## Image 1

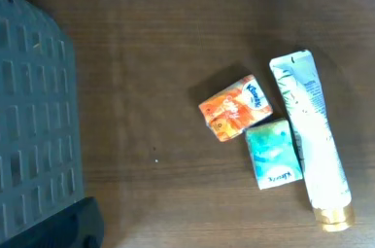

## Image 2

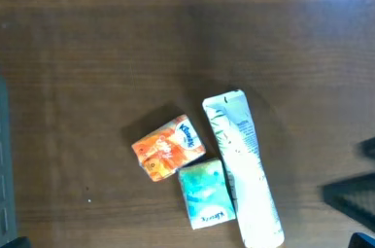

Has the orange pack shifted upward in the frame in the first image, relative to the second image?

yes

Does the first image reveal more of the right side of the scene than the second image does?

no

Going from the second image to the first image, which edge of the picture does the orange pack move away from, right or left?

left

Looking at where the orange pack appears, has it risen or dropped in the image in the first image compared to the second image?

risen

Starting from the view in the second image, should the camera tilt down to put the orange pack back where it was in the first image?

yes

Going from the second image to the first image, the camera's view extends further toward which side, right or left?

left

